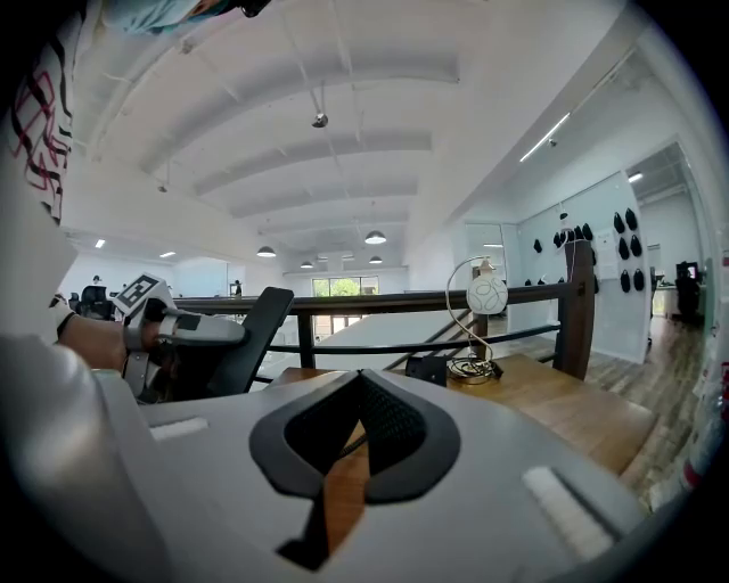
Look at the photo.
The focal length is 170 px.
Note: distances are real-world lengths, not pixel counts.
distance from the point at (248,359) to the point at (257,159) is roughly 4.7 m
Of the point at (296,227) and the point at (257,159), the one farther from the camera is the point at (296,227).
The range from the camera to the point at (358,230) is 6.1 m.
The picture puts the point at (422,159) at a depth of 3.3 m.
